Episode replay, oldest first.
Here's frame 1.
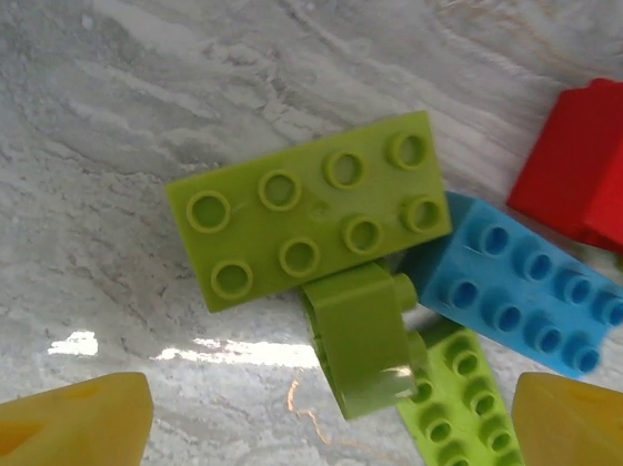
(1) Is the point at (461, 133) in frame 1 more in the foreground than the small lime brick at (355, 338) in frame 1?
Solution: nope
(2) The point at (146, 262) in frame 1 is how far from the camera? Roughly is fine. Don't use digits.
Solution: twelve centimetres
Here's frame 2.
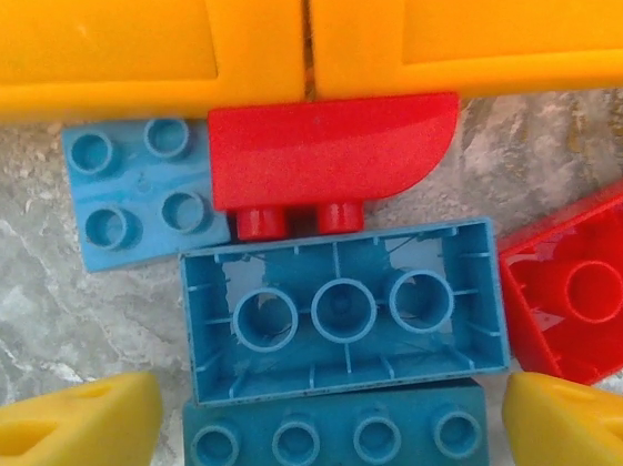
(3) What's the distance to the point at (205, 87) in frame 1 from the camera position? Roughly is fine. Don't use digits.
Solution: eleven centimetres
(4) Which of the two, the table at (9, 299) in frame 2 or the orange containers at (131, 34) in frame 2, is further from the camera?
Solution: the table
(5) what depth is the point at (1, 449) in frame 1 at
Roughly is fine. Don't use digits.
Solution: seven centimetres
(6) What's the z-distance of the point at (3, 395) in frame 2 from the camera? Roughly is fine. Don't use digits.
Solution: eleven centimetres
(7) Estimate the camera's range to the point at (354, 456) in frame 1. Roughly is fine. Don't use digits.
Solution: fourteen centimetres
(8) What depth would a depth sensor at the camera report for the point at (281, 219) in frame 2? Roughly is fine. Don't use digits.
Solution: nine centimetres
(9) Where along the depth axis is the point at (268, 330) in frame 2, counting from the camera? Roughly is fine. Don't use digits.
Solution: ten centimetres
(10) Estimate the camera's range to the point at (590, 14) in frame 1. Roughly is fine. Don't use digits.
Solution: thirteen centimetres
